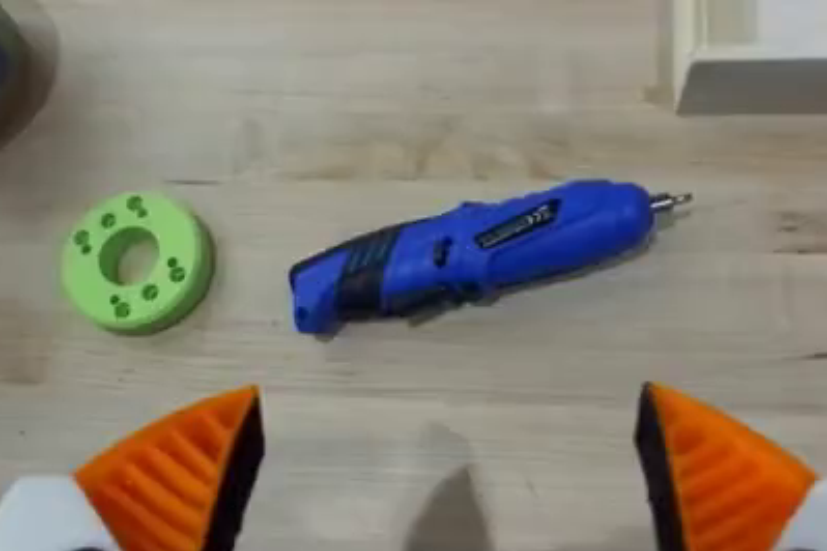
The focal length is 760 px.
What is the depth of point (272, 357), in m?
0.45
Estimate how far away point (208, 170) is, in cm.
48.5
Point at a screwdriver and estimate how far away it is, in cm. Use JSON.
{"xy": [467, 247], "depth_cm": 40.4}
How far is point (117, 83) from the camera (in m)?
0.51
